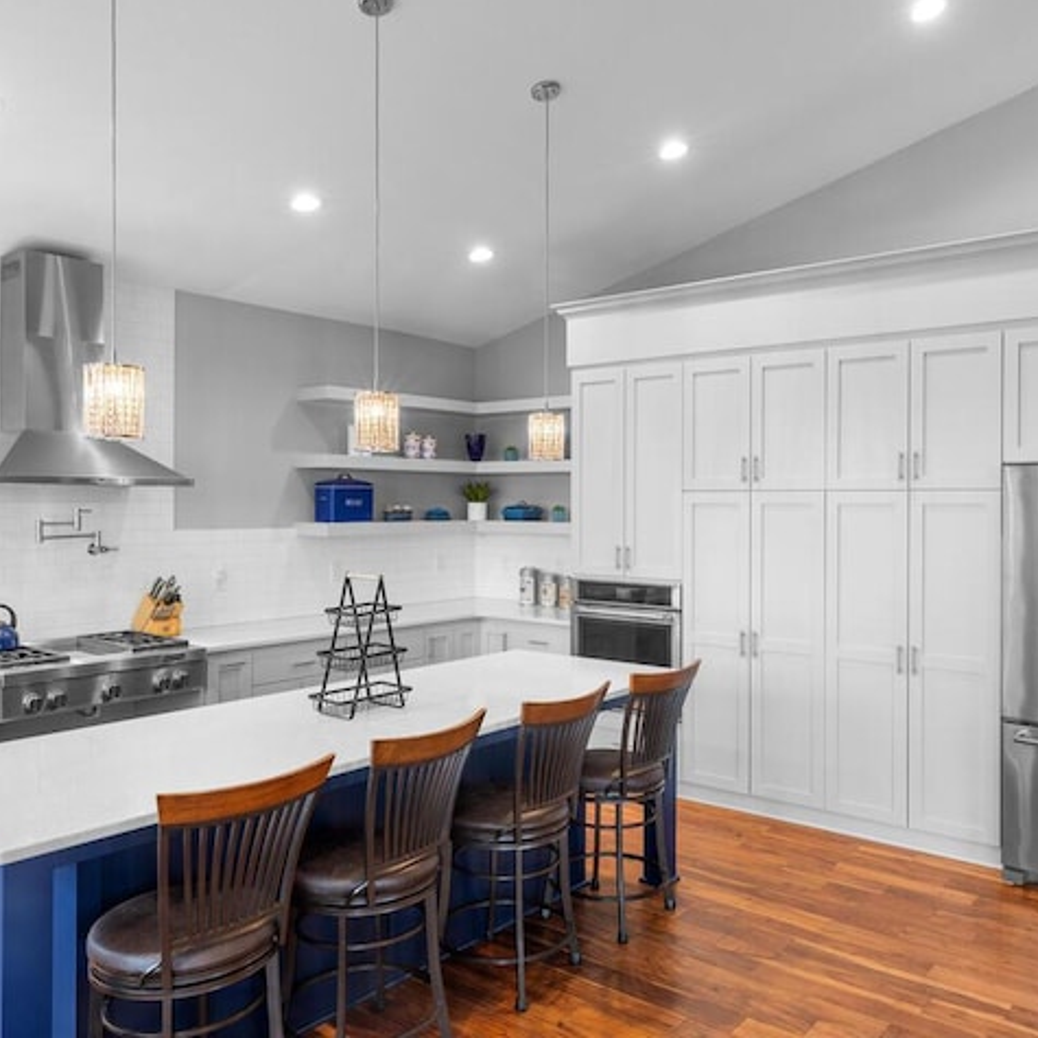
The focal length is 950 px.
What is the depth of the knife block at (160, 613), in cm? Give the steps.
Edges: (133, 613), (183, 623)
Actual size ≈ 27.2 cm
Apparent size = √((183 − 133)² + (623 − 613)²) = 51 px
Depth = focal length × actual size ÷ apparent size = 950 × 27.2 ÷ 51 = 506.7 cm
